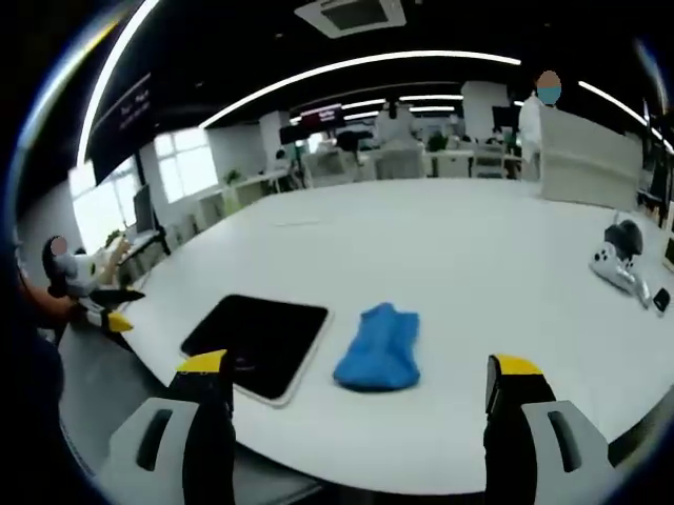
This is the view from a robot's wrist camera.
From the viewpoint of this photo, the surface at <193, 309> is 36.8 centimeters away.
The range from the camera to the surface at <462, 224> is 51.1 centimeters.
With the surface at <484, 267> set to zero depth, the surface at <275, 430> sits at -17.8 centimeters.
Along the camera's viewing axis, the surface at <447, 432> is 14.0 centimeters out.
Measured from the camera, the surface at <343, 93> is 454.8 centimeters away.
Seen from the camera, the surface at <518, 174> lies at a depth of 255.4 centimeters.
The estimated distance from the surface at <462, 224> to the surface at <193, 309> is 65.5 centimeters.
